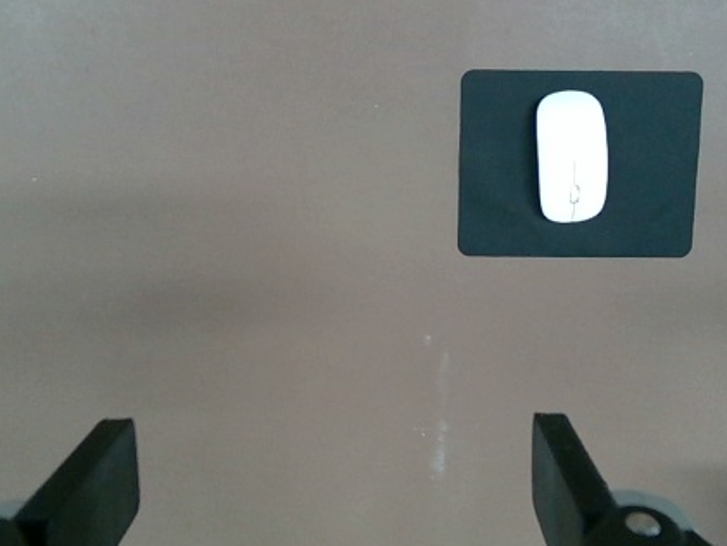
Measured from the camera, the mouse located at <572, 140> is 55.9 centimetres away.
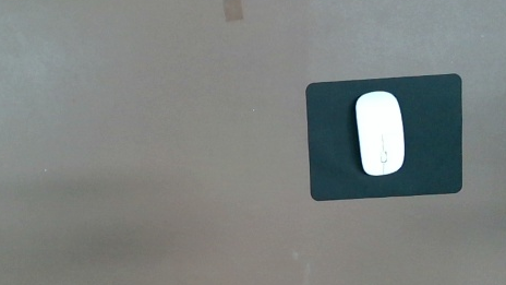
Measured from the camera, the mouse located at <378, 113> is 55.4 centimetres away.
